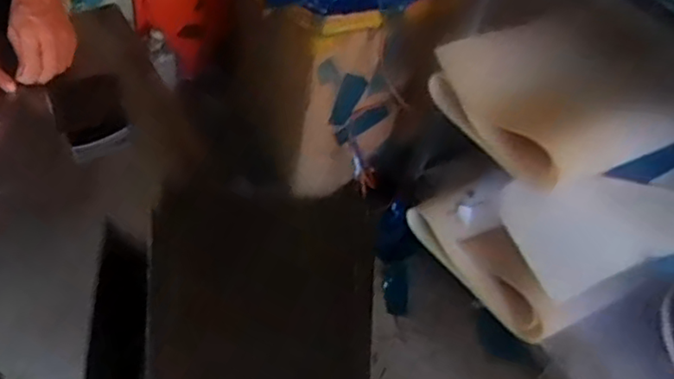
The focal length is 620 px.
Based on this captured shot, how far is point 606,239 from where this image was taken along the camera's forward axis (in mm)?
1184

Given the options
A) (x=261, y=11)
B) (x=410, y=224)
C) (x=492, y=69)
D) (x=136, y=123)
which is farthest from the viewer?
(x=410, y=224)

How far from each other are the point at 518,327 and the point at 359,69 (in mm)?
622

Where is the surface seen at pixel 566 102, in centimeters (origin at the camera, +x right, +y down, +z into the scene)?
(37.7, -14.4, 120.1)

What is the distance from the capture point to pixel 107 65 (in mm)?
778

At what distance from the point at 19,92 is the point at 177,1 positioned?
1.006m

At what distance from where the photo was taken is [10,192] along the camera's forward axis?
67.6 cm

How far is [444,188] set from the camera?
164.0 cm

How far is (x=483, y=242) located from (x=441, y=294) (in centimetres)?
21.5

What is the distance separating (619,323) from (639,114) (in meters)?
0.356

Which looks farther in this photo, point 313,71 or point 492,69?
point 313,71

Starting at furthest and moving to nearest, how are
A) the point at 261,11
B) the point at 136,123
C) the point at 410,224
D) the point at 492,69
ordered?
the point at 410,224, the point at 261,11, the point at 492,69, the point at 136,123

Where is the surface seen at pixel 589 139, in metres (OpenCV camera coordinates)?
(0.447, -0.086, 1.292)

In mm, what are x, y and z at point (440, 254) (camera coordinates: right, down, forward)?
(215, 149, 1458)

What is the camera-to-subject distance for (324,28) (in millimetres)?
1310

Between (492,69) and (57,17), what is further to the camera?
(492,69)

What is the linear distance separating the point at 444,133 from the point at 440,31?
31.0 centimetres

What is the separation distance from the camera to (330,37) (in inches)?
52.20

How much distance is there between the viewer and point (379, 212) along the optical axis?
5.415 ft

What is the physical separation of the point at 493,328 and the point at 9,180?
1031 millimetres

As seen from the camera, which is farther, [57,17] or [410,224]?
[410,224]

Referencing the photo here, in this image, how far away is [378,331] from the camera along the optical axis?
1.475 meters

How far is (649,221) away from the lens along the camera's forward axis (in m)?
1.150
